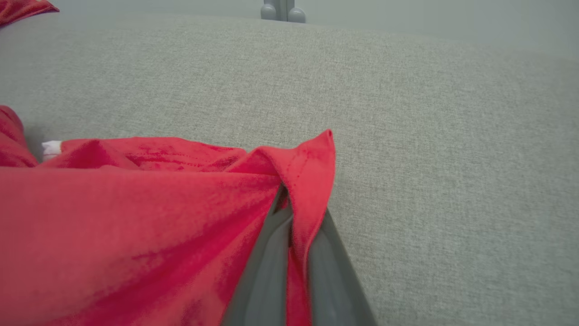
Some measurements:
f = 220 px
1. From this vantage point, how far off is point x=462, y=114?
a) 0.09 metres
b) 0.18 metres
b) 0.18 metres
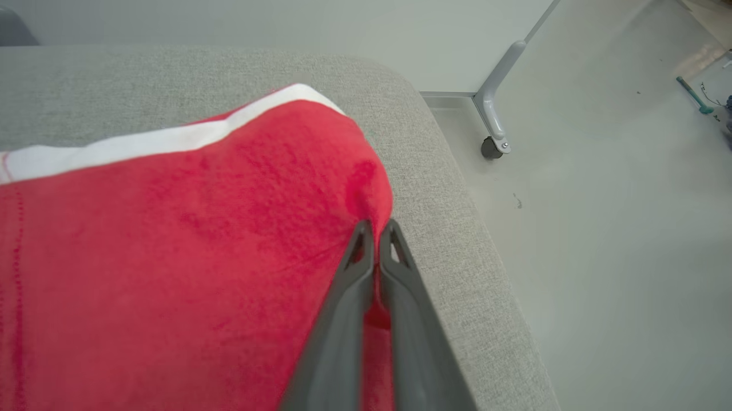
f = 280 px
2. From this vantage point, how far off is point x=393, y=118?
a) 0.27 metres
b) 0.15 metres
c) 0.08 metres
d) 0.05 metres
a) 0.27 metres
